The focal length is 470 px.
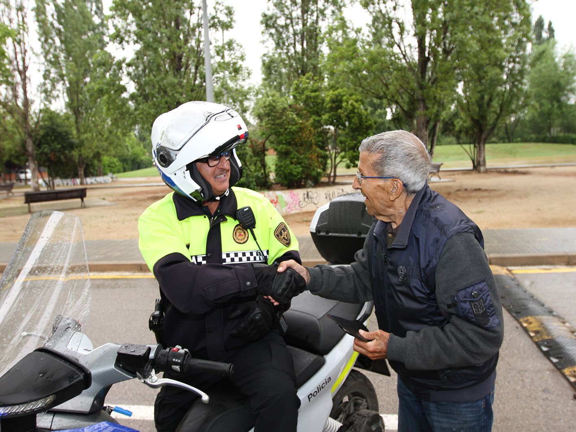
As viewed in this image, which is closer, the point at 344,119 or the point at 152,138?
the point at 152,138

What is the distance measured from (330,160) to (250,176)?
17.6 ft

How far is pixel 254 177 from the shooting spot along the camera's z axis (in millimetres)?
18474

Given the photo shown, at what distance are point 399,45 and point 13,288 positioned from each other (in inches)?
665

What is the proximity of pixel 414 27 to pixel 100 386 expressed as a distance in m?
16.8

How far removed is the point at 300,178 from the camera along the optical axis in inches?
727

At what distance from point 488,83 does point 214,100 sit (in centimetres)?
1556

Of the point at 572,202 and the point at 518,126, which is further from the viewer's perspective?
the point at 518,126

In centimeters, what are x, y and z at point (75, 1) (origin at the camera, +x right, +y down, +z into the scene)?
(-1753, -1764, 3893)

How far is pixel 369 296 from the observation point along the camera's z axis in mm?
2321

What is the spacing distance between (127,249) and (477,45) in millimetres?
12366

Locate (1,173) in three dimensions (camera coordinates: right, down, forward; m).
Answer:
(-27.48, -4.08, 45.58)

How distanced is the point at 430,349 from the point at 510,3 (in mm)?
17119

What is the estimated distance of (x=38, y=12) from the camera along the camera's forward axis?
3261cm

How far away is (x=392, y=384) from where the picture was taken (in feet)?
12.3

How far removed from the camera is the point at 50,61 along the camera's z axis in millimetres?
34899

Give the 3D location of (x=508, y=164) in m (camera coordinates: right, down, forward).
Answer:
(18.16, -4.27, 38.11)

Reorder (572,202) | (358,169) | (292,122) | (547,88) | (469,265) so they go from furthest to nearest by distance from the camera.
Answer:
(547,88)
(292,122)
(572,202)
(358,169)
(469,265)

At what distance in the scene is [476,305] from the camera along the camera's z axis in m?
1.64

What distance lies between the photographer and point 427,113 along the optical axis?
52.9ft

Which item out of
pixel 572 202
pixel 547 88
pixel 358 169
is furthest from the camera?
pixel 547 88

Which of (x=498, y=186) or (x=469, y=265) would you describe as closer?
(x=469, y=265)

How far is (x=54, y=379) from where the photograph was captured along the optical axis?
4.52 feet
